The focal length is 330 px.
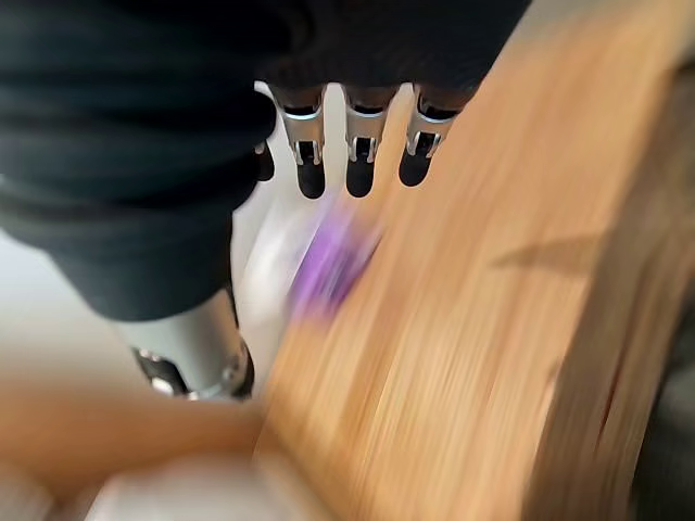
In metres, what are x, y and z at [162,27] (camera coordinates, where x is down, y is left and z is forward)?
(-0.032, 0.023, 0.042)

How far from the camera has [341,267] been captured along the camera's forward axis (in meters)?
0.549

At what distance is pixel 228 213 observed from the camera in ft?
0.246

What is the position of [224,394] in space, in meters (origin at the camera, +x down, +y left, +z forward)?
(0.057, 0.053, 0.153)

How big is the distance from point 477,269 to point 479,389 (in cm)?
12.2

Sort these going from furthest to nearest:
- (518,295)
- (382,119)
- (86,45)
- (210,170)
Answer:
(518,295) > (382,119) > (210,170) > (86,45)

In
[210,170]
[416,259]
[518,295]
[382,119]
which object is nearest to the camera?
[210,170]

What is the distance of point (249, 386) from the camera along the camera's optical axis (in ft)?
0.582

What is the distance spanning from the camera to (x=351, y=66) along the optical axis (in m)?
0.065

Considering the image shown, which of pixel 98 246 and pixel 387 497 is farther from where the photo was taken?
pixel 387 497

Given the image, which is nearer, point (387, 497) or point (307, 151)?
point (307, 151)

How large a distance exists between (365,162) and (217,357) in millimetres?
114

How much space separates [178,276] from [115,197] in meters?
0.043

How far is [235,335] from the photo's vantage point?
5.78 inches

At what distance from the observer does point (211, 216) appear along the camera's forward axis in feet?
0.234

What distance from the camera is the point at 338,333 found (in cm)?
51.9

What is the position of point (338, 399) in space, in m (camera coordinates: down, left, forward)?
(0.186, 0.001, 0.478)

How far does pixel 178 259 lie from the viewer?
8.4 cm

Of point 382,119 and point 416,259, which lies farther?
point 416,259

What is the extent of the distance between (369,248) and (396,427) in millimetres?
258

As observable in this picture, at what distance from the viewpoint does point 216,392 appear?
0.149 meters

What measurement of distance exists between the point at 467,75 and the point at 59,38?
73mm

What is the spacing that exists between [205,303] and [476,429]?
0.932 feet
